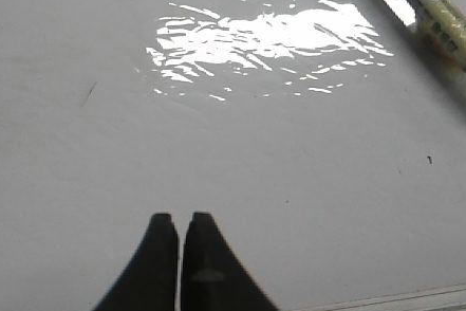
Q: How far ahead of the fingertips, along the gripper's axis, is the marker? Round it. Use a full sentence.
A: Projected onto the approach axis, the distance from the fingertips to the marker comes to 7 inches.
Q: Tell me whether the hand should shift up or down, as the wrist camera sees it, to point at the marker. Use a full sentence.
A: To be aimed dead at the marker, I should move in my camera view up.
Q: Is the marker located at the right of the gripper, in this picture?
A: Yes.
